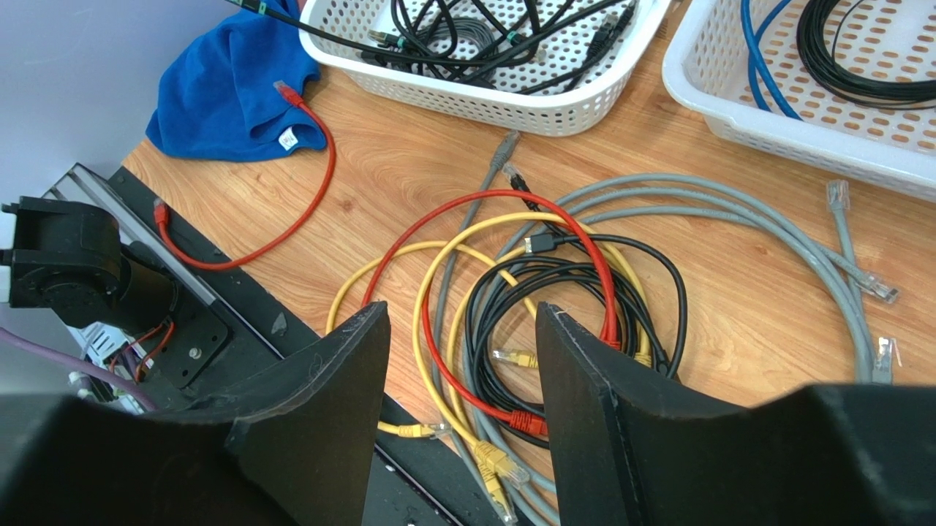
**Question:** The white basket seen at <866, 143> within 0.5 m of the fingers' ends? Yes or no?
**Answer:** yes

